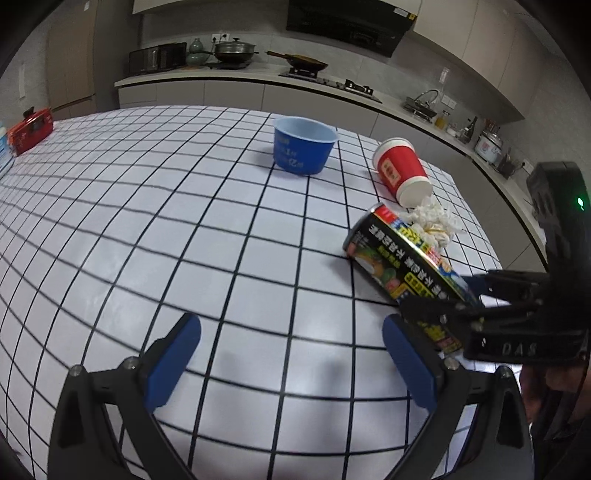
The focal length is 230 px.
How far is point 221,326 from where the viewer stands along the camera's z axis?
138 mm

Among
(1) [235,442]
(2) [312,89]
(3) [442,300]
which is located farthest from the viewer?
(2) [312,89]

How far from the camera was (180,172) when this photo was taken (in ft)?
0.762

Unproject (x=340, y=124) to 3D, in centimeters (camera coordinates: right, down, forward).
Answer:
(35.2, -87.6, 135.2)

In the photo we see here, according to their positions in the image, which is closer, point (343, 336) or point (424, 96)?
point (343, 336)

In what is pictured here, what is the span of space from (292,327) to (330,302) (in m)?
0.036

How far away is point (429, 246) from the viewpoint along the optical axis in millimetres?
152

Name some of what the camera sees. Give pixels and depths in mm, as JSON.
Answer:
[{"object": "red paper cup", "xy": [401, 171], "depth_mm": 249}]

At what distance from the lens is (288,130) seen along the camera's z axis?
0.269 metres

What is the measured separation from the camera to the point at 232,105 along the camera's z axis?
4.320ft

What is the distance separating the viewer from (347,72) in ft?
4.686

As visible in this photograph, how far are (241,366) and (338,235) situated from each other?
0.477 ft

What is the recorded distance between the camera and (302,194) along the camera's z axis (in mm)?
243

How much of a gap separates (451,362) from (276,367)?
10.0 cm

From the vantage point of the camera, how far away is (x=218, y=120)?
1.139ft

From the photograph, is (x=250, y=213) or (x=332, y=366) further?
(x=250, y=213)

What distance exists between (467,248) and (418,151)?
152.4cm

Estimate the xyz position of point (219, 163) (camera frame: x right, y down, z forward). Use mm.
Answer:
(-87, -111, 256)
